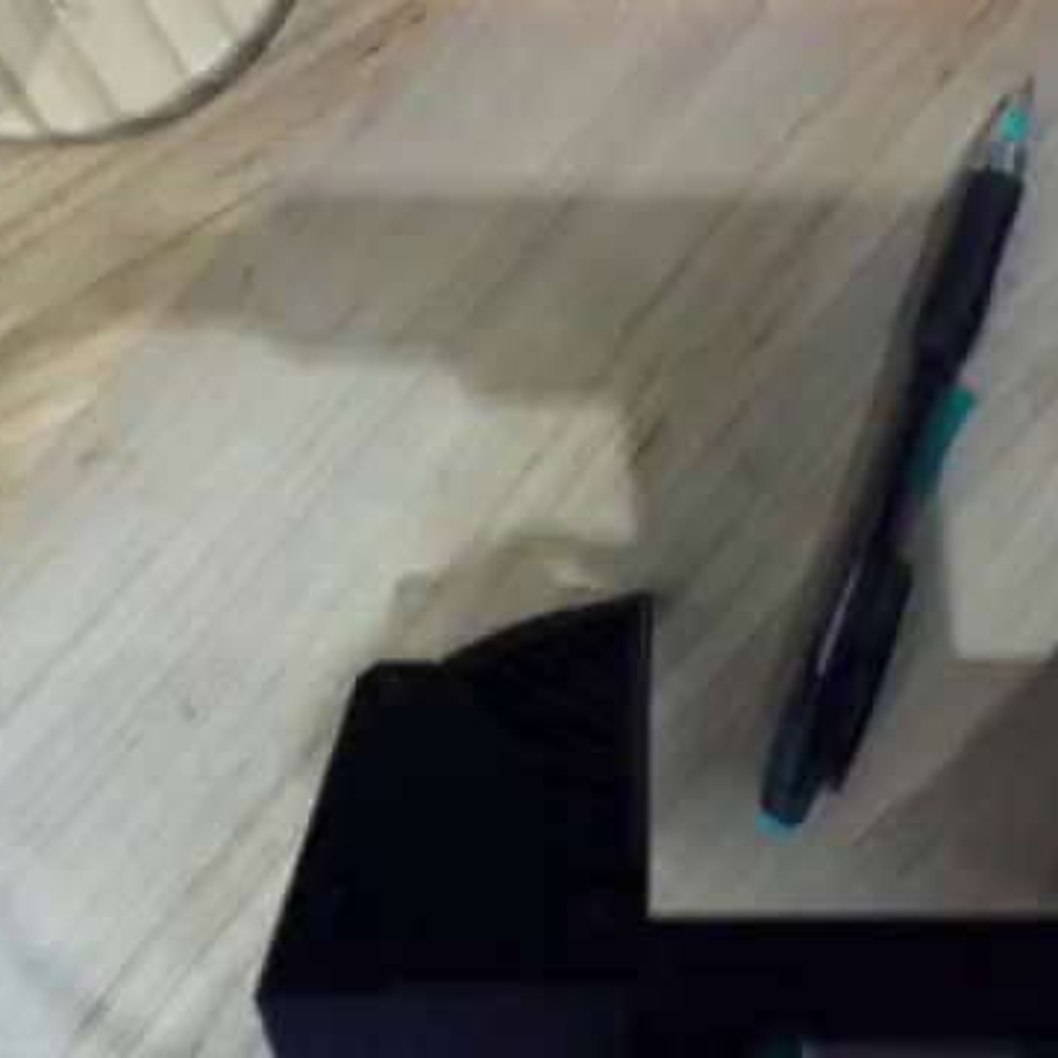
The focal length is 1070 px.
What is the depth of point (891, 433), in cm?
20.4
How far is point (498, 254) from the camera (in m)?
0.200
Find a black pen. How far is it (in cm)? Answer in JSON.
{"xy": [868, 592], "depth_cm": 20.4}
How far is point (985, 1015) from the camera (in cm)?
9.4
